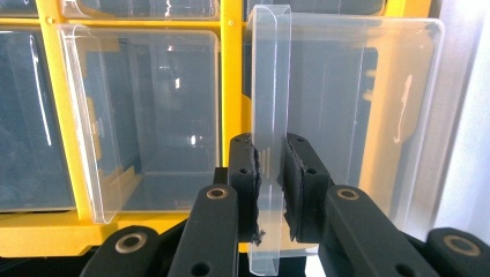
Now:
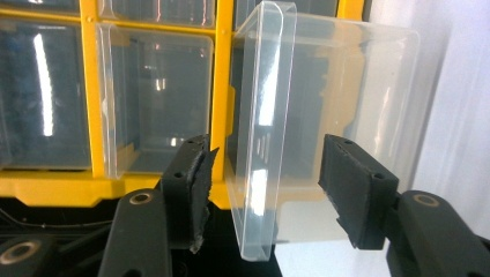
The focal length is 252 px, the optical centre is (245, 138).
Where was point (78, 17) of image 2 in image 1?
[36, 19]
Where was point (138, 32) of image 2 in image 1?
[117, 32]
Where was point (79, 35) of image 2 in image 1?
[41, 41]
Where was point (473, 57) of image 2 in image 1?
out of view
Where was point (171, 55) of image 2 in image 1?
[164, 59]
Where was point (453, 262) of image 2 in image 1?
on the gripper
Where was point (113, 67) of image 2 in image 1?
[89, 81]
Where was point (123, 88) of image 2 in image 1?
[105, 106]
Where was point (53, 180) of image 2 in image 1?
[30, 227]
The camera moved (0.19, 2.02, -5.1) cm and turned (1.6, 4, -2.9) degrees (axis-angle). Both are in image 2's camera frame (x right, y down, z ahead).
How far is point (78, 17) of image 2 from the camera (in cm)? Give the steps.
Same point in image 1: (36, 19)
Lens distortion: small
Without the rotation = (36, 19) rotated by (-1.6, -4, 2.9) degrees = (14, 9)
Parallax in x = 14 - 78 = -64 px
Pixels from centre = 14 - 245 = -231 px
Depth = (focal length · move right - pixels from centre · move ahead) / parallax = (252 · 0.19 - (-231) · (-5.1)) / (-64) = (47.88 - 1178.1) / (-64) = -1130.22 / (-64) = 17.7 cm
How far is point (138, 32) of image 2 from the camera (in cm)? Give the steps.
Same point in image 1: (117, 32)
Lens distortion: small
Without the rotation = (117, 32) rotated by (-1.6, -4, 2.9) degrees = (101, 29)
Parallax in x = 101 - 138 = -37 px
Pixels from centre = 101 - 245 = -144 px
Depth = (focal length · move right - pixels from centre · move ahead) / parallax = (252 · 0.19 - (-144) · (-5.1)) / (-37) = (47.88 - 734.4) / (-37) = -686.52 / (-37) = 18.6 cm
